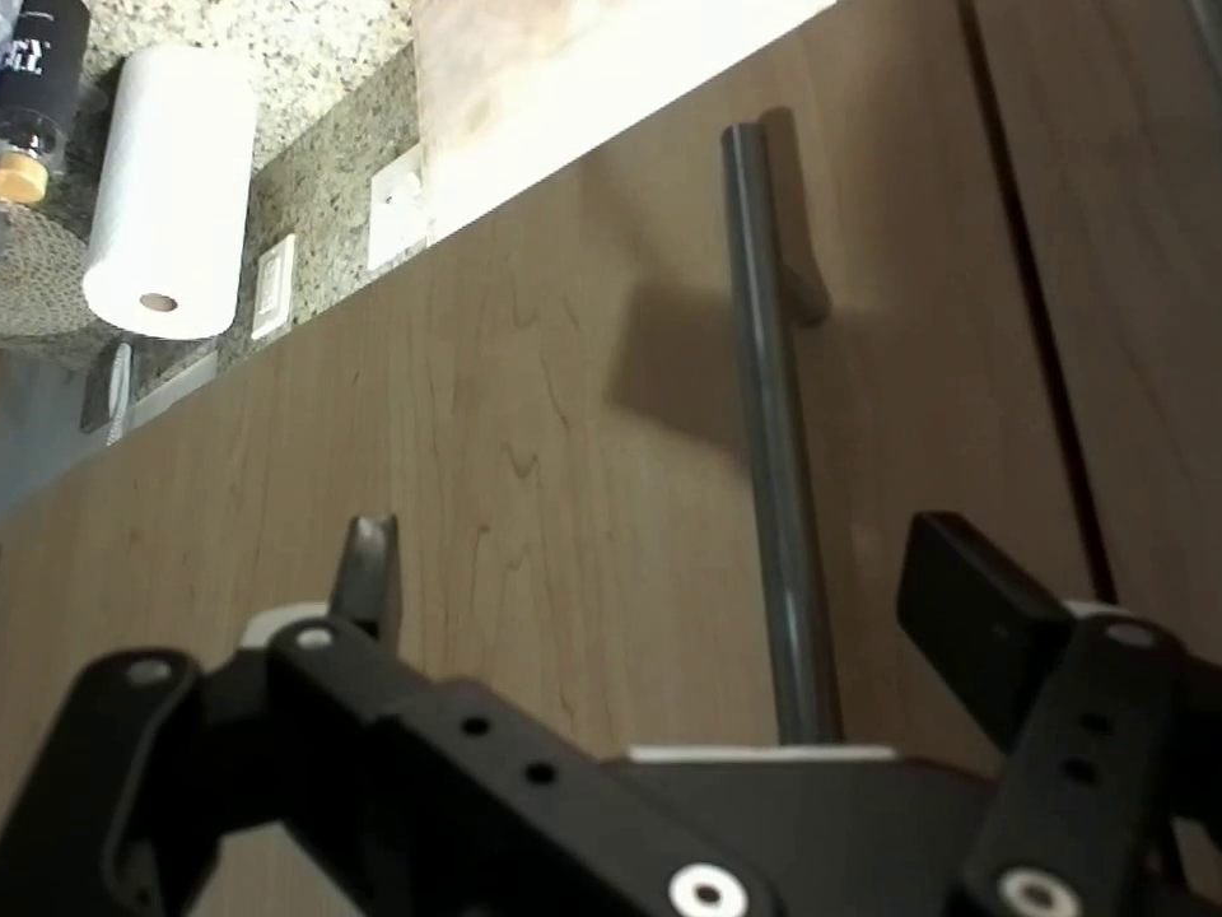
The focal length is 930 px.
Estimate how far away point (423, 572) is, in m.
0.314
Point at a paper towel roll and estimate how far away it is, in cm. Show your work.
Pixel: (175, 186)
Opposite edges: (101, 181), (245, 202)
Span in the image = √((245 − 101)² + (202 − 181)²) = 146 px
Actual span ≈ 15.1 cm
Distance from the camera = focal length × actual span / span in the image = 930 × 15.1 / 146 = 96.2 cm
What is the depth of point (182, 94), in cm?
103.0
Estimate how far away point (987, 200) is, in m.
0.210
